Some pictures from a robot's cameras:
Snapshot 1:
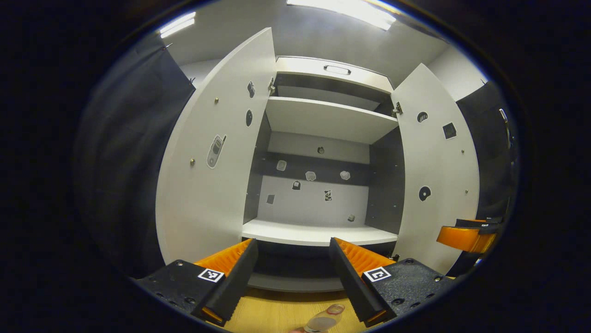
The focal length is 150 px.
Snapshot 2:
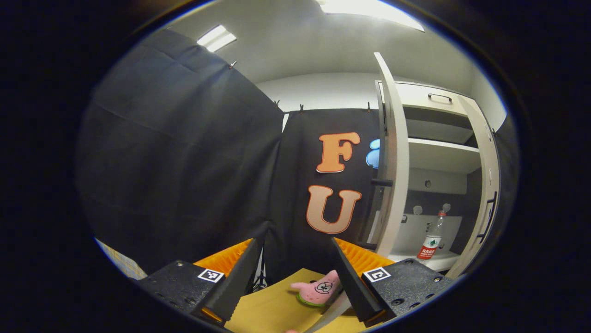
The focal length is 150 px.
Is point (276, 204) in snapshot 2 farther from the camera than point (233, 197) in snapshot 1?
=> yes
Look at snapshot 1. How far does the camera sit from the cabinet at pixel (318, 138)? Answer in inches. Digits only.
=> 26
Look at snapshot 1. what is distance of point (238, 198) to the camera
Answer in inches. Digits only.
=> 11
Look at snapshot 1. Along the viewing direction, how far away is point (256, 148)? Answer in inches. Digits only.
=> 18
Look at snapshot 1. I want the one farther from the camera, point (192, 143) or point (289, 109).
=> point (289, 109)
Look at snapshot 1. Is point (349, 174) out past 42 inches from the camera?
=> no
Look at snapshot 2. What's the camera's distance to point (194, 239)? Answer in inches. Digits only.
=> 18
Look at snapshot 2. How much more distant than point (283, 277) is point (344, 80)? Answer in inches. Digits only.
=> 30
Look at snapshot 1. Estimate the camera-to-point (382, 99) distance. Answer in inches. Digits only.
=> 19
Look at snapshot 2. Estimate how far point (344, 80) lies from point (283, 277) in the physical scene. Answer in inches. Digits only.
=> 104
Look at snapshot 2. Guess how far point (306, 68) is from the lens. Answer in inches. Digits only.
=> 74
